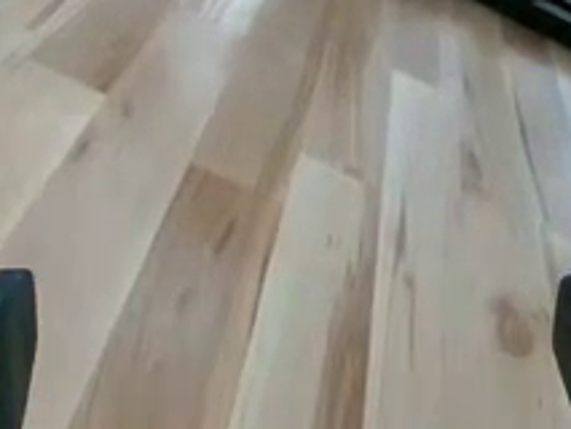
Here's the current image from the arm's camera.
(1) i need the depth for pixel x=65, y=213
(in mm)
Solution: About 296 mm from the camera.
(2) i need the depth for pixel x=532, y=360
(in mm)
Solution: About 356 mm from the camera.
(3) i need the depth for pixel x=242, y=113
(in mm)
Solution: About 398 mm from the camera.
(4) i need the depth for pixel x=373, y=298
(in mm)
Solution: About 339 mm from the camera.
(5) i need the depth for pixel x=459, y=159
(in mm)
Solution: About 460 mm from the camera.
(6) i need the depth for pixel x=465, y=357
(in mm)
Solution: About 338 mm from the camera.
